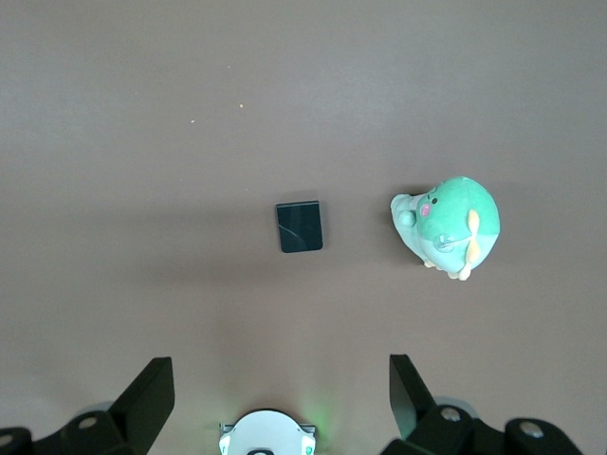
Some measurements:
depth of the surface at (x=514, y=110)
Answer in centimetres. Approx. 57.9 centimetres
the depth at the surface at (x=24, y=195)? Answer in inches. Approx. 24.4 inches
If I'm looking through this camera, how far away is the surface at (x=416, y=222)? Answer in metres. Approx. 0.504 metres
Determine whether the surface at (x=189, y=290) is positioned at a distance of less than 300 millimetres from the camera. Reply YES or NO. NO
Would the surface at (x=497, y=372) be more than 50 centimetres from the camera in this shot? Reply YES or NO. YES
